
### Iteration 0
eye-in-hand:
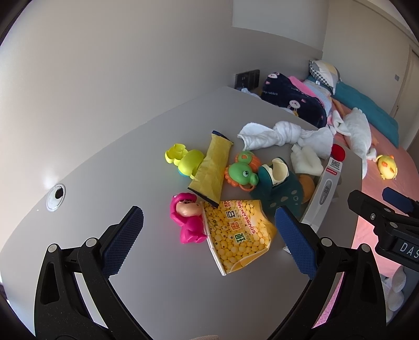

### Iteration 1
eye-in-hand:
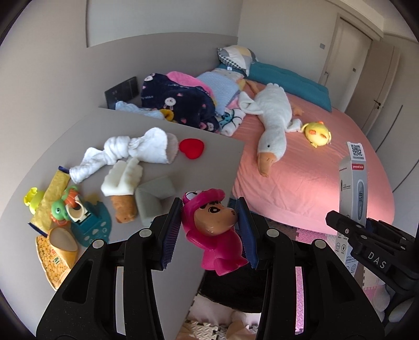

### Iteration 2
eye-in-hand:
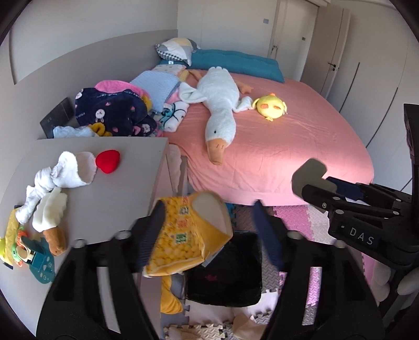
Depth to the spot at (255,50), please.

That's 218.2 centimetres.

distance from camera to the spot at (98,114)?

The camera is 42.4 centimetres from the spot at (98,114).

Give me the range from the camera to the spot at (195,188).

The spot at (195,188) sits about 85.5 centimetres away.

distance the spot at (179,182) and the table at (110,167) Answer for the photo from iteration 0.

I get 14.0 centimetres.

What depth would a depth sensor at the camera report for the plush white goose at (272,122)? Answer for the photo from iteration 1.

About 81.3 centimetres.

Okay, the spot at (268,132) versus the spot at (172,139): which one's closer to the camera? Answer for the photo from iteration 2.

The nearer one is the spot at (172,139).

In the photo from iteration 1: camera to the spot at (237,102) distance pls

About 91.6 centimetres from the camera.

